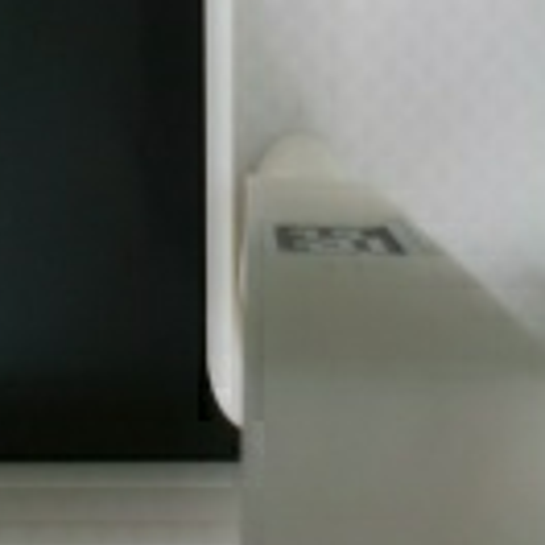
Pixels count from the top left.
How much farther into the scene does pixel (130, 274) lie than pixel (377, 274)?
116 mm
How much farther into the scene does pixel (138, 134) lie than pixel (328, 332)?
128 mm
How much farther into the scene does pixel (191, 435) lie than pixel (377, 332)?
146 mm
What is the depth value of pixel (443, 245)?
197 mm
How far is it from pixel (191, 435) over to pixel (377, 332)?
153 mm
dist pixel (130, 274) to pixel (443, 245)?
96 mm
